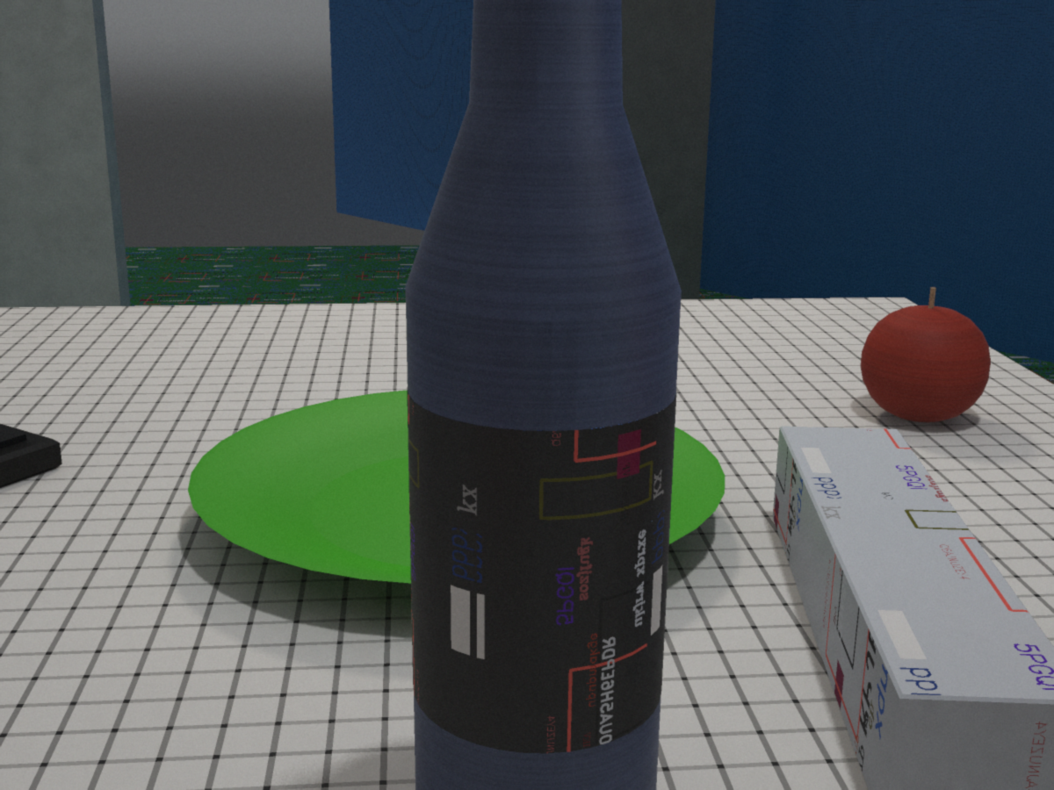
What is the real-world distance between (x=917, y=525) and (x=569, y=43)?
0.723 feet

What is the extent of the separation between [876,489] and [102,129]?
281.4cm

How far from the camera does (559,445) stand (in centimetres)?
24.5

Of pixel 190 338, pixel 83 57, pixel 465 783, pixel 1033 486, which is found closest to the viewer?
pixel 465 783

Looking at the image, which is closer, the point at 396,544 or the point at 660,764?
the point at 660,764

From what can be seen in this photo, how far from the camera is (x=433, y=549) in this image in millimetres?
264

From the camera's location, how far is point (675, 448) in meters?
0.518

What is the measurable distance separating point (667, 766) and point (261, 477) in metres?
0.232

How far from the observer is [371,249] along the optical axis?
15.511ft

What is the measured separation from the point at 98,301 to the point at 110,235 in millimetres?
170

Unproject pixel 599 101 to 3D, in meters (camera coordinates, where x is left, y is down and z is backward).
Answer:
(-0.014, -0.059, -0.242)

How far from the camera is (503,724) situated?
26.6 centimetres

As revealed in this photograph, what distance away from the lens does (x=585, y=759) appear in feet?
0.885

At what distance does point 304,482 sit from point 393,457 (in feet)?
0.163

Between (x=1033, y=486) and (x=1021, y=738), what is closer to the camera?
(x=1021, y=738)

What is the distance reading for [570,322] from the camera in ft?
0.781

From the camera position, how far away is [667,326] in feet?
0.831

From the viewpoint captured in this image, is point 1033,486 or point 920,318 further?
point 920,318

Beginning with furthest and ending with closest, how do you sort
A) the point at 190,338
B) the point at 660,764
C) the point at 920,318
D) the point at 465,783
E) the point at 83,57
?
the point at 83,57 > the point at 190,338 > the point at 920,318 > the point at 660,764 > the point at 465,783

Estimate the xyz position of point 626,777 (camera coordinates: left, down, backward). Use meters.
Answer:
(-0.023, 0.087, -0.278)

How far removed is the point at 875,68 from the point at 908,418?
3159 millimetres

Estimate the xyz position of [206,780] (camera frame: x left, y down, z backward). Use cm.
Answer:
(8.5, 10.2, -32.2)

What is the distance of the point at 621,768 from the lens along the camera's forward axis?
276 mm
